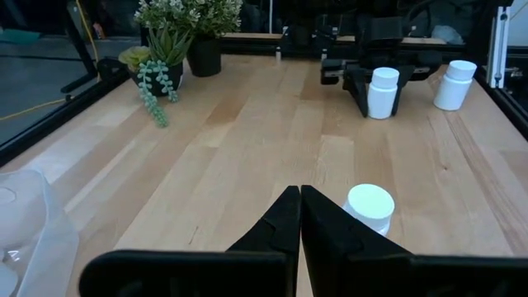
Am I right that the bottle located at <385, 75> is wider than 1.7 centimetres?
Answer:
Yes
Need the bottle located at <385, 75>'s length. Measure in cm. A rough figure will do. Spell it out.
Answer:
Eight centimetres
